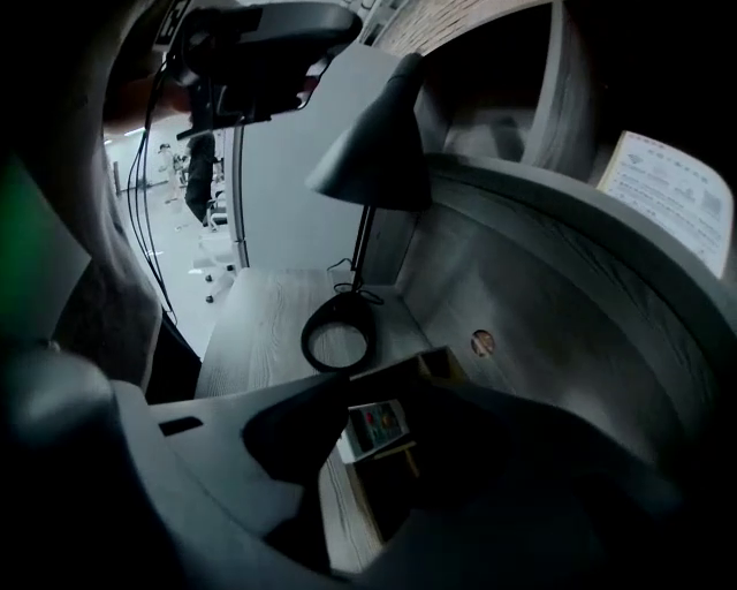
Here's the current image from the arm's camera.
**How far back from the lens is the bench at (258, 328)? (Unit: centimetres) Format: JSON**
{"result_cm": 31}

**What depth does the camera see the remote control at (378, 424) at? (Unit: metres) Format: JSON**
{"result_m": 0.17}

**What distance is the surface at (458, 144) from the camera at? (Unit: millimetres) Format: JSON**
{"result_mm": 276}

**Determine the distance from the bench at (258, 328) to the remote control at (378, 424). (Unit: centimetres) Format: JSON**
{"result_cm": 29}

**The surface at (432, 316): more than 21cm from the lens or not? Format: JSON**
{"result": true}

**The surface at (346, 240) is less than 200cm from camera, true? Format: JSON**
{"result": true}

